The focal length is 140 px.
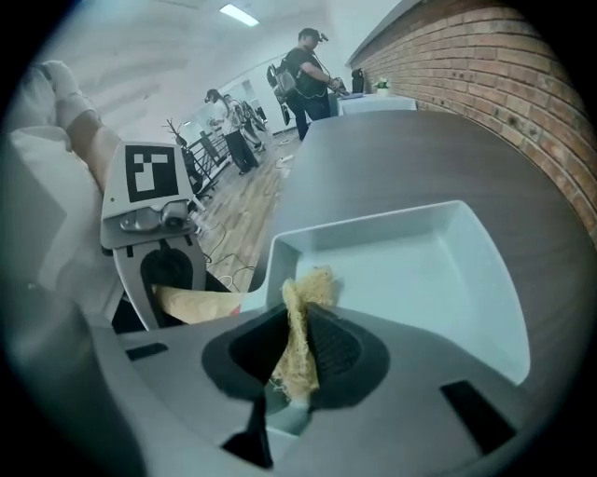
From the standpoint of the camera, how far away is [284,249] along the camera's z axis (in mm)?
147

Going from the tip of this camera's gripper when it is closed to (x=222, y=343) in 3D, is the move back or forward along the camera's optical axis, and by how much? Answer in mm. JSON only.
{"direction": "back", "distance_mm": 54}

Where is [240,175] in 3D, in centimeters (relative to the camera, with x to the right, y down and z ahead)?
(-112.2, -116.4, 253.1)

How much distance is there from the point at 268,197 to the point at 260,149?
235.0 cm

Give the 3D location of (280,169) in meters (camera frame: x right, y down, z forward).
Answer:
(-0.271, -1.047, 2.108)

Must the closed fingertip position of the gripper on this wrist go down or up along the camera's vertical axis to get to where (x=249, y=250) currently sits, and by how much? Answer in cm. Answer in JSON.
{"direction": "down", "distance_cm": 8.4}

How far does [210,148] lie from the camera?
9.249ft

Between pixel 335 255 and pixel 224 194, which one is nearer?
pixel 335 255

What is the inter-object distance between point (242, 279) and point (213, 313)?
3.403 feet

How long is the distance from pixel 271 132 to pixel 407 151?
4755 mm

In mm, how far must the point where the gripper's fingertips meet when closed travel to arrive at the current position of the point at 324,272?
39

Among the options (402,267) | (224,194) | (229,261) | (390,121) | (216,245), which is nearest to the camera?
(402,267)

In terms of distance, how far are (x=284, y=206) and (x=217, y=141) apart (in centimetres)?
409.8

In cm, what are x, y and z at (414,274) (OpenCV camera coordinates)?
(10.9, 3.7, 10.6)

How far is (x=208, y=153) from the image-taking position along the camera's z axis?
9.186 ft

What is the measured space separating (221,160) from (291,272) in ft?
13.554

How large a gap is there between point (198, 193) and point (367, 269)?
3.095 metres

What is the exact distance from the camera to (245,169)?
255.1cm

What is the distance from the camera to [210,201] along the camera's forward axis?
7.306ft

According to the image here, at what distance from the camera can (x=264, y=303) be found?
110 mm

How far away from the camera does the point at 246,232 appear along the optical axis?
4.536ft

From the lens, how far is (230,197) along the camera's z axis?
80.60 inches

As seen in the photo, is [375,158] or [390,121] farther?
[390,121]

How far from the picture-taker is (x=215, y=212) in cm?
190.1

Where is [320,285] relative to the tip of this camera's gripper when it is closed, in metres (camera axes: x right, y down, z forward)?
(0.027, -0.009, 0.010)

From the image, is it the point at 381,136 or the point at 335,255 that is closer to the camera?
the point at 335,255

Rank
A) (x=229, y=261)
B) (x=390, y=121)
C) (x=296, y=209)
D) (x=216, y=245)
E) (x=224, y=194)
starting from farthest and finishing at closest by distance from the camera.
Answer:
(x=224, y=194)
(x=216, y=245)
(x=229, y=261)
(x=390, y=121)
(x=296, y=209)
